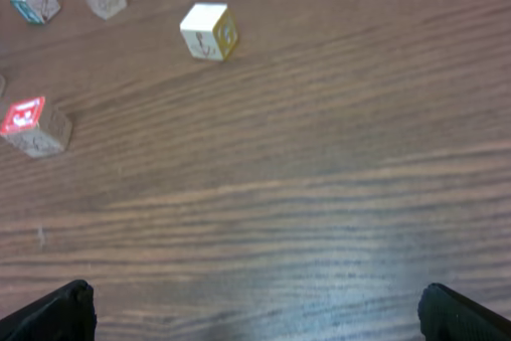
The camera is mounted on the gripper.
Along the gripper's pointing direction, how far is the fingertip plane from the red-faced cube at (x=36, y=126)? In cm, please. 14.7 centimeters
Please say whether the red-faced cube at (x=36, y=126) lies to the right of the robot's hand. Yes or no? no
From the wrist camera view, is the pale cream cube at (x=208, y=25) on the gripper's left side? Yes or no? yes
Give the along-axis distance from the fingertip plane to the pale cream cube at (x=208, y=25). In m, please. 0.192 meters
